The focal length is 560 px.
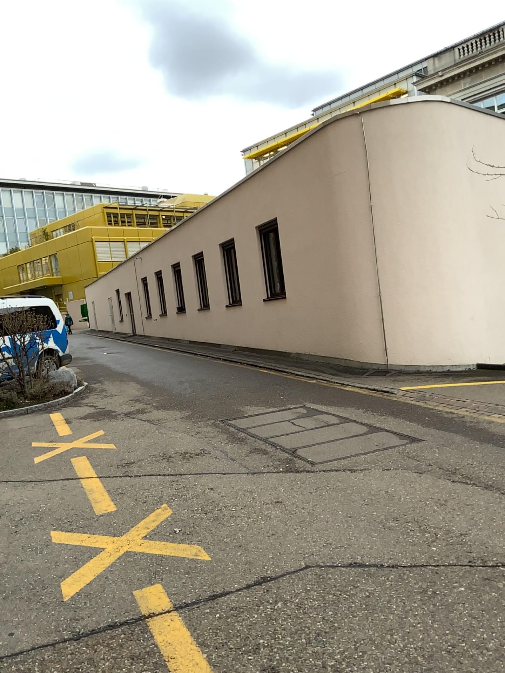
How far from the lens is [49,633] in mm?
2510

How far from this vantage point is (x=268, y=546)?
3.21 meters

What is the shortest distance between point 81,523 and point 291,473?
164 cm

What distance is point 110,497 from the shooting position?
13.8 feet

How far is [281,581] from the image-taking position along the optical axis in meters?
2.80

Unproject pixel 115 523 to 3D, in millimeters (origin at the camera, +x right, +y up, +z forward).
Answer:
(-912, -1305, 3756)

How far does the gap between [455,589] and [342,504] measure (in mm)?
1176

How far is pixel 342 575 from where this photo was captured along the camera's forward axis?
9.20ft

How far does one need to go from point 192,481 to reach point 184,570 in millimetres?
1450

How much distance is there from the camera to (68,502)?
4.16 meters

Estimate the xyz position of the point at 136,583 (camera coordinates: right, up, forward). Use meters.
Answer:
(-0.60, -1.33, 2.91)

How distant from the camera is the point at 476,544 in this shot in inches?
119

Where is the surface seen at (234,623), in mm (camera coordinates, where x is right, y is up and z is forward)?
(-76, -1304, 2477)

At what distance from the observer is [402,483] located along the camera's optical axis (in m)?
4.02

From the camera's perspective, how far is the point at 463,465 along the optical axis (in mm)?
4293
